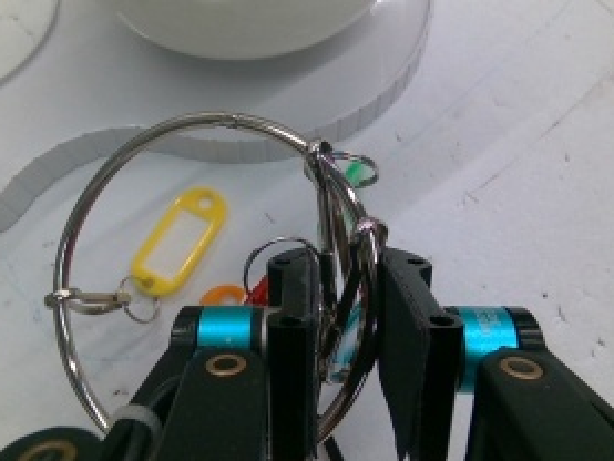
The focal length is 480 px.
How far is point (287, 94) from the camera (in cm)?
19.5
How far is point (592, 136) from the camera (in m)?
0.205
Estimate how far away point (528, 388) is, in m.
0.066
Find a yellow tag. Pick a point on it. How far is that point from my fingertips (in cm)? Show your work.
Where the fingertips would meet: at (340, 297), depth ~ 11.4 cm
Yellow tag: at (167, 260), depth ~ 18.6 cm
Ahead = object depth - fingertip depth = 18.6 - 11.4 = 7.2 cm
Right of the fingertips ~ -6.1 cm
Down from the fingertips ~ -1.0 cm
Total distance = sqrt(ahead**2 + right**2 + down**2) = sqrt(7.2**2 + (-6.1)**2 + (-1.0)**2) = 9.5 cm
